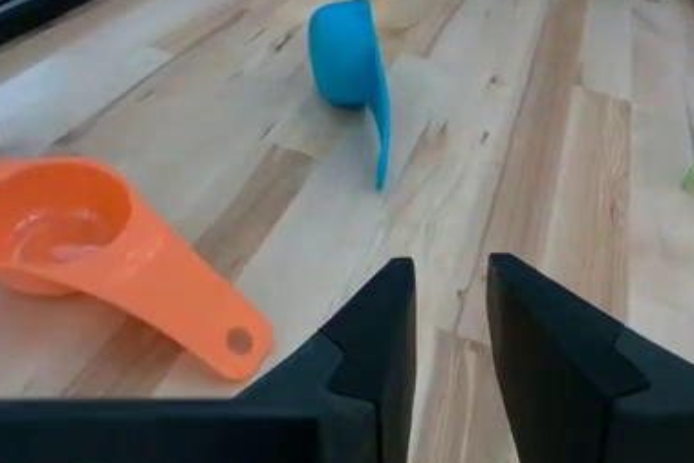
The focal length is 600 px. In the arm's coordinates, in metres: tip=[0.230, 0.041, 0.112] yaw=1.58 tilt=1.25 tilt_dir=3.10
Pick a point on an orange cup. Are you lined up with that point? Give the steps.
Orange cup: pixel (66, 235)
Spot straight below the gripper: below the picture
Offset right in the picture ≈ -0.136 m
Offset up in the picture ≈ 0.111 m
Picture right, in the arm's axes = (cos(yaw), sin(yaw)) = (cos(1.58), sin(1.58)) = (-0.009, 1.000)
Picture up, in the arm's axes = (-sin(yaw), cos(yaw)) = (-1.000, -0.009)
Move = offset right × picture right + offset up × picture up = -0.136 × (-0.009, 1.000) + 0.111 × (-1.000, -0.009) = (-0.110, -0.137) m
Target = tip + move = (0.230, 0.041) + (-0.110, -0.137) = (0.120, -0.096) m
Distance to move = √((-0.110)² + (-0.137)²) = 0.176 m
Lined up (within 0.02 m)? 0.176 ≥ 0.02, so no
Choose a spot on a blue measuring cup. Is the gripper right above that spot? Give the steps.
Blue measuring cup: pixel (343, 35)
Spot straight below the gripper: below the picture
Offset right in the picture ≈ -0.031 m
Offset up in the picture ≈ 0.247 m
Picture right, in the arm's axes = (cos(yaw), sin(yaw)) = (cos(1.58), sin(1.58)) = (-0.009, 1.000)
Picture up, in the arm's axes = (-sin(yaw), cos(yaw)) = (-1.000, -0.009)
Move = offset right × picture right + offset up × picture up = -0.031 × (-0.009, 1.000) + 0.247 × (-1.000, -0.009) = (-0.247, -0.033) m
Target = tip + move = (0.230, 0.041) + (-0.247, -0.033) = (-0.017, 0.008) m
Distance to move = √((-0.247)² + (-0.033)²) = 0.249 m
Lined up (within 0.02 m)? 0.249 ≥ 0.02, so no
